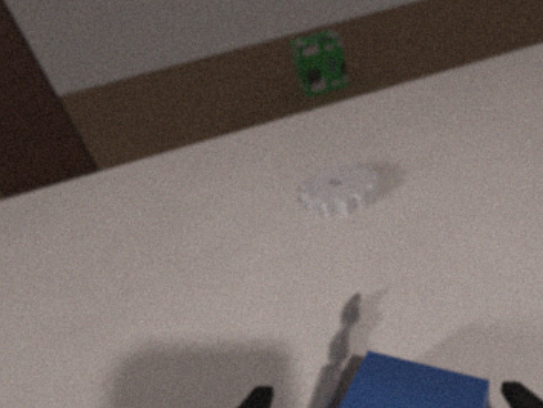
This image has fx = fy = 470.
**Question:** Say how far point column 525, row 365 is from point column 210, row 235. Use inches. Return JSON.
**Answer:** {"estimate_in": 8.4}

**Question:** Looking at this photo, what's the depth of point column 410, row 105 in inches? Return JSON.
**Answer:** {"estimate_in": 16.7}

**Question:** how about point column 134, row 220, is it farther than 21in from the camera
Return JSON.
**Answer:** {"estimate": false}

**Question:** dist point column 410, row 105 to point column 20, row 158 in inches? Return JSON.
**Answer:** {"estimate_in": 48.8}

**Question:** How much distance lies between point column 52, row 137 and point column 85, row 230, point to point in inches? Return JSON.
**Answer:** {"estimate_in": 43.4}

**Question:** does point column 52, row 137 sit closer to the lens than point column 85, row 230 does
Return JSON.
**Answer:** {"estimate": false}

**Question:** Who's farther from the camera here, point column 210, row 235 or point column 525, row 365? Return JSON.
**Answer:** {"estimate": "point column 210, row 235"}

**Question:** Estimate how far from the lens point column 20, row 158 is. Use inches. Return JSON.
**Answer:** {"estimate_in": 54.6}

